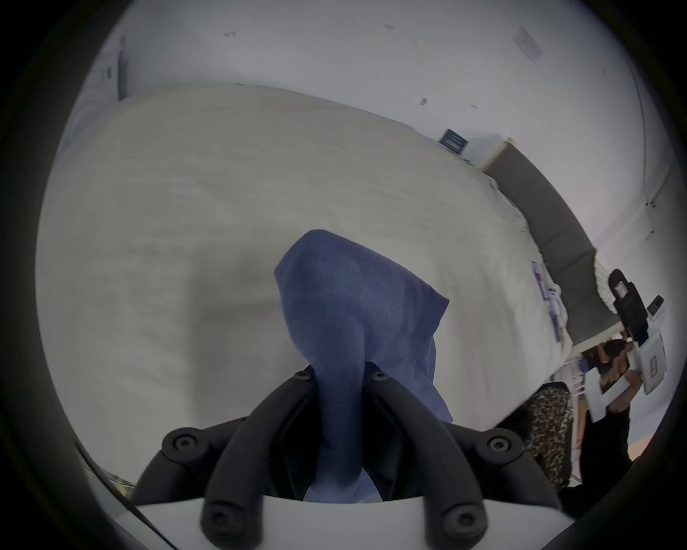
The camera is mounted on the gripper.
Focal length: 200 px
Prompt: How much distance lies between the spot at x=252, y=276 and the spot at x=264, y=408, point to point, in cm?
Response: It's about 17 cm.

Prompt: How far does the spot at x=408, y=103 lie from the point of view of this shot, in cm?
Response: Maybe 75 cm.

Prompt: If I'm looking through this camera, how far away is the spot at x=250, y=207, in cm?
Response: Maybe 25 cm.

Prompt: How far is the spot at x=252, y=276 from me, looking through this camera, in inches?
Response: Estimated at 8 in.

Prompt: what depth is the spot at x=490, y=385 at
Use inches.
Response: It's 10 in away.

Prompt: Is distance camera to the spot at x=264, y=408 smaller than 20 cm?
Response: yes

